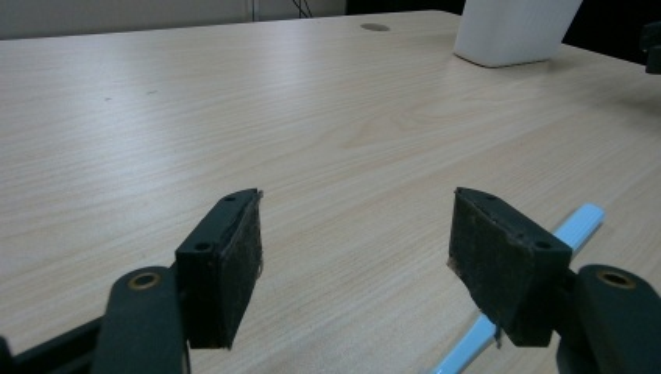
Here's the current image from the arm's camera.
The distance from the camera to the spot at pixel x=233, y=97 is 11 in.
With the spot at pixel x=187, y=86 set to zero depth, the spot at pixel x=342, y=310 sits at -6 in.
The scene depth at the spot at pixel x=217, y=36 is 17 in.
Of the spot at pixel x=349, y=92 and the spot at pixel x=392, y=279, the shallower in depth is the spot at pixel x=392, y=279.
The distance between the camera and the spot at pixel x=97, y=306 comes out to 5 in.
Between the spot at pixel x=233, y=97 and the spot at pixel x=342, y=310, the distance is 8 in.
